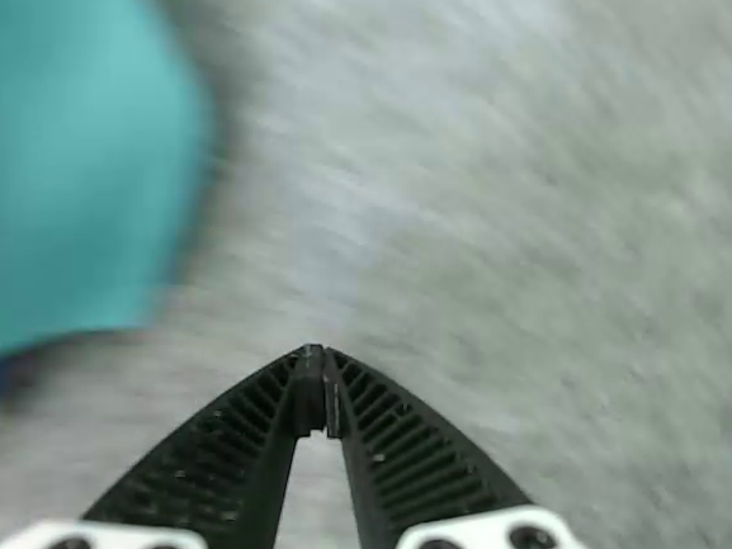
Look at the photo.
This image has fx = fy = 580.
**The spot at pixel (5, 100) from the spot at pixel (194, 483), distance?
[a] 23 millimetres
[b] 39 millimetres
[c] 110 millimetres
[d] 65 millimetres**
c

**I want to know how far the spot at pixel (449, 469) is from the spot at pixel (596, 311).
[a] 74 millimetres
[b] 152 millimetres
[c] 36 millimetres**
a

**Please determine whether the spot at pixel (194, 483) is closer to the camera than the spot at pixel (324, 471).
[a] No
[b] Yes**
b

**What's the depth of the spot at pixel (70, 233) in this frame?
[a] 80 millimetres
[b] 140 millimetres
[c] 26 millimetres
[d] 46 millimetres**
b

